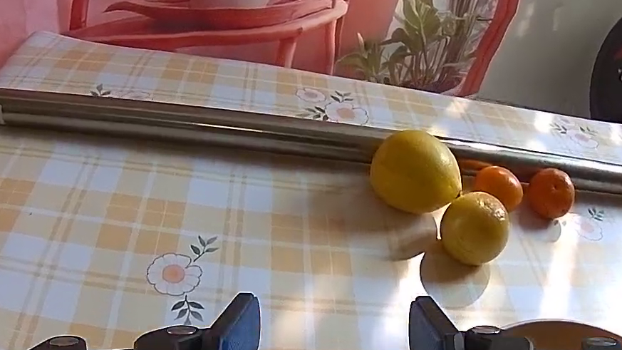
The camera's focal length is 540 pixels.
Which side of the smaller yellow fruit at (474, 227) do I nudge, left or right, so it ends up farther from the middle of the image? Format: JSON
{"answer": "left"}

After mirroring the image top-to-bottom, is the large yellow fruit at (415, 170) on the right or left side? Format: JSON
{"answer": "right"}

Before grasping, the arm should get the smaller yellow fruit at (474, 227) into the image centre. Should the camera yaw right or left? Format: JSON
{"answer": "right"}

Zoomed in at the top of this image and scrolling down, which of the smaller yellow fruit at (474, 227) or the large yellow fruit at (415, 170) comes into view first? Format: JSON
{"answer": "the large yellow fruit"}

